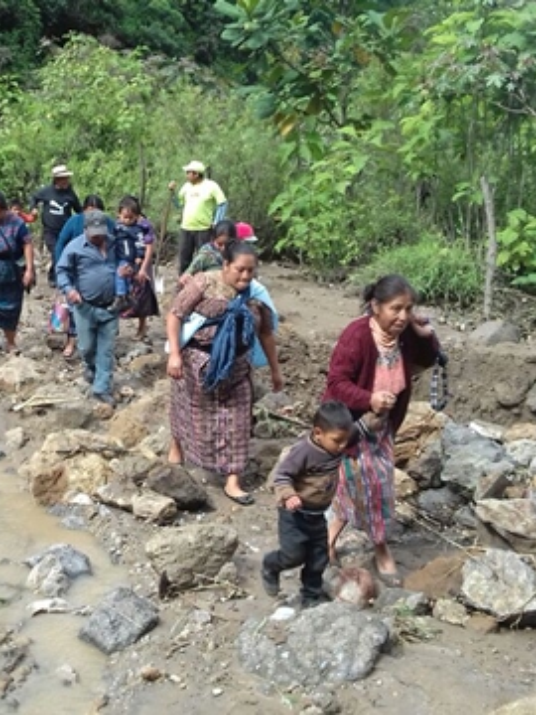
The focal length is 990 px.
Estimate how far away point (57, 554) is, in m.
4.965
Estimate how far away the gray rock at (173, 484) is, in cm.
543.9
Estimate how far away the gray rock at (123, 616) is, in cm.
420.3
